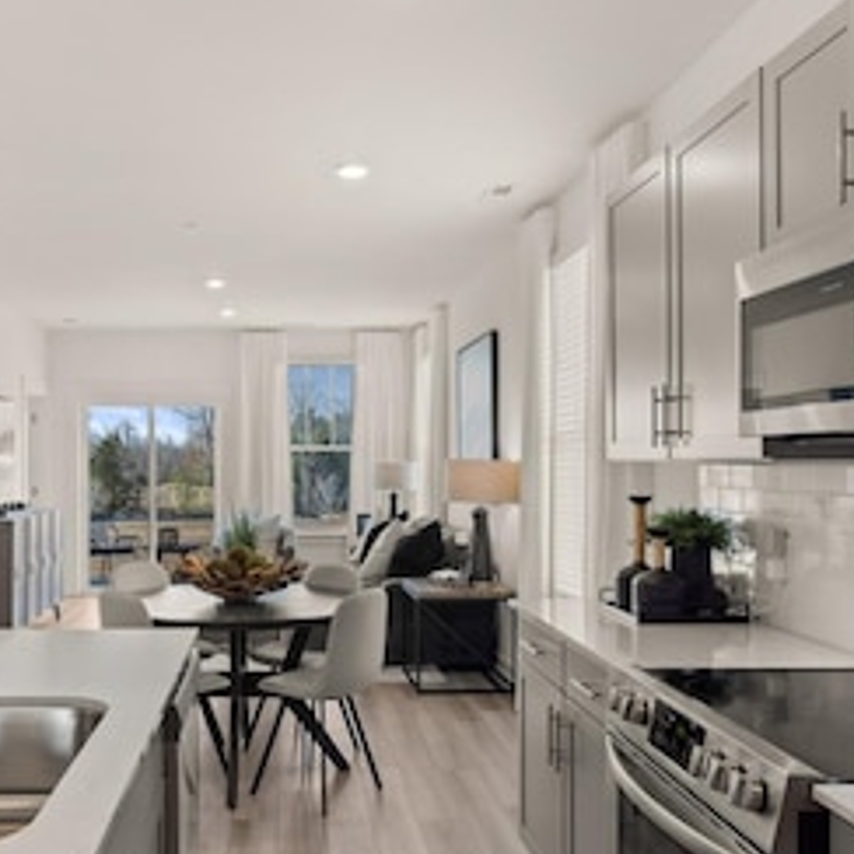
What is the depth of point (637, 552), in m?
3.160
